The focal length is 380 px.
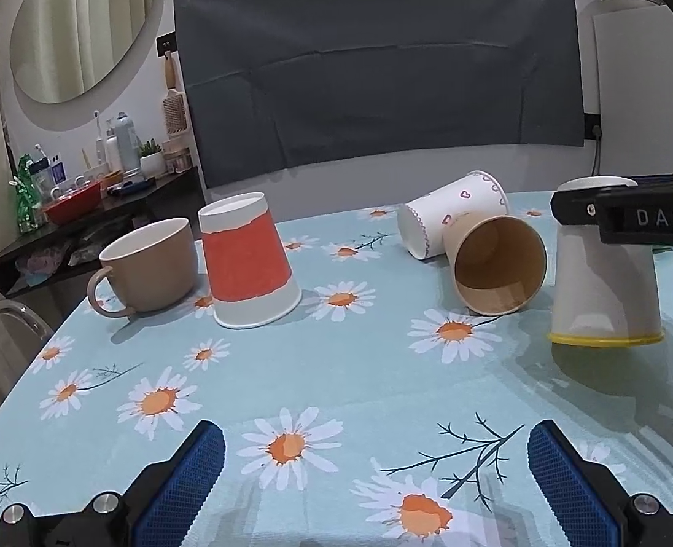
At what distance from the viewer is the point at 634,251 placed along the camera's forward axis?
148 mm

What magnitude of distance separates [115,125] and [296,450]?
108.0 cm

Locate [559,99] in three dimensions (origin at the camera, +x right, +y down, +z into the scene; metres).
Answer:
(0.661, -0.562, 0.930)

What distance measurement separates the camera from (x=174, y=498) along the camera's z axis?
0.247 feet

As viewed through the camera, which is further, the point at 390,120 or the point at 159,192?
the point at 390,120

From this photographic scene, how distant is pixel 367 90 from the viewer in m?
0.924

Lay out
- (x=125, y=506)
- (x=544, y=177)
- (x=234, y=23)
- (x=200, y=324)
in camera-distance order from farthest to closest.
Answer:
(x=544, y=177) → (x=234, y=23) → (x=200, y=324) → (x=125, y=506)

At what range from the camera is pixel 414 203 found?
333mm

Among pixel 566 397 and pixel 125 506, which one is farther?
pixel 566 397

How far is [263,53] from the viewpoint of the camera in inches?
34.55

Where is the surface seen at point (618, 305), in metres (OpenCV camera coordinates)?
(0.140, 0.012, 0.151)

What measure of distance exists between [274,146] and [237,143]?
0.102 meters

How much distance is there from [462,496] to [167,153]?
3.482 ft

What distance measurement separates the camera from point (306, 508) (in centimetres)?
14.0

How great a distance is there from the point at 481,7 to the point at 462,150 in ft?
1.481

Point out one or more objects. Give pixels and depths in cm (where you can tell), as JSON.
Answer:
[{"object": "brown cup", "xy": [498, 265], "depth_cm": 29.1}, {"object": "heart-print cup", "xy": [452, 213]}, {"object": "red cup", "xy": [248, 262], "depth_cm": 27.3}, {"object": "beige mug", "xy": [148, 265], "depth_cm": 31.0}]

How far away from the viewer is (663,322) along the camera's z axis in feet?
0.659

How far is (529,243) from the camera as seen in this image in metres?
0.244
